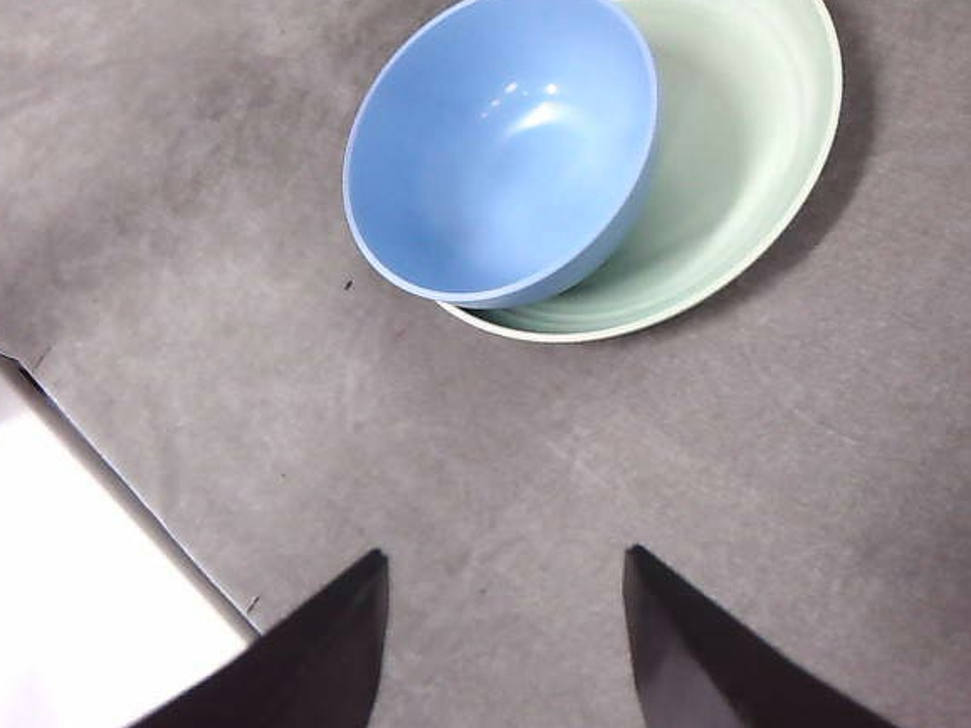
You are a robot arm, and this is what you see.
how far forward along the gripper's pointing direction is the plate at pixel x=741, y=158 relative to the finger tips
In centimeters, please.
21.5 cm

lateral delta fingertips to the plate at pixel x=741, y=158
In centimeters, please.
right by 9.6 cm

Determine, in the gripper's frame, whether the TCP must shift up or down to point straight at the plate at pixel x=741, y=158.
up

